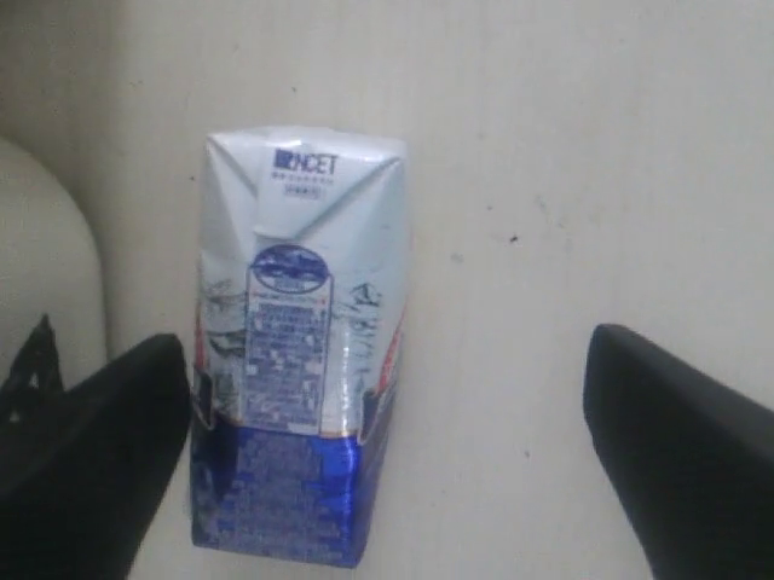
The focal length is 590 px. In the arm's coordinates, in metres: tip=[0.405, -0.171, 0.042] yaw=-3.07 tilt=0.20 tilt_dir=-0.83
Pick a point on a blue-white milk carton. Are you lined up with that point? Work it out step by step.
Blue-white milk carton: at (300, 363)
Spot straight below the gripper: (415, 323)
Gap right in the picture ~ -0.021 m
Gap up in the picture ~ 0.009 m (as if seen from straight overhead; perspective puts the point's pixel below the landing spot)
Picture right, in the arm's axes = (cos(yaw), sin(yaw)) = (cos(-3.07), sin(-3.07)) = (-0.997, -0.072)
Picture up, in the arm's axes = (-sin(yaw), cos(yaw)) = (0.072, -0.997)
Move = gap right * picture right + gap up * picture up = -0.021 * (-0.997, -0.072) + 0.009 * (0.072, -0.997) = (0.022, -0.007) m
New position = tip + move = (0.405, -0.171) + (0.022, -0.007) = (0.427, -0.178) m
Distance to move = sqrt(0.022**2 + (-0.007)**2) = 0.023 m
Lined up (within 0.02 m)? 0.023 >= 0.02, so no
